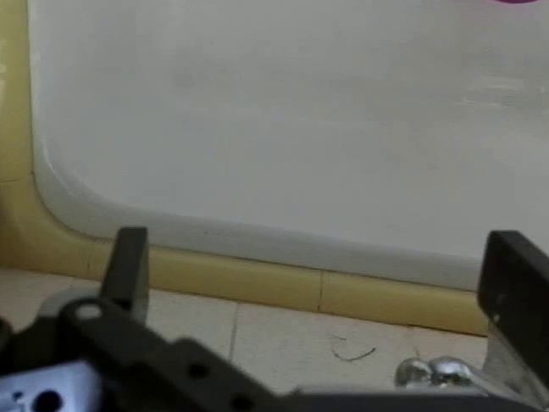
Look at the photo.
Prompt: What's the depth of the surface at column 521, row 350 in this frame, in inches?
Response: The depth is 5.9 inches.

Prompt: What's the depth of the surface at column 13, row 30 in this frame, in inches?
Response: The depth is 13.3 inches.

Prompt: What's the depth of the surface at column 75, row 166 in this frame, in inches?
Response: The depth is 15.4 inches.

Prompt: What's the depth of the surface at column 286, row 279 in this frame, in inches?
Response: The depth is 16.0 inches.

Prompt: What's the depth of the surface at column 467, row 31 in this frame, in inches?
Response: The depth is 19.4 inches.

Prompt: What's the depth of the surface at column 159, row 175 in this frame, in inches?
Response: The depth is 16.1 inches.

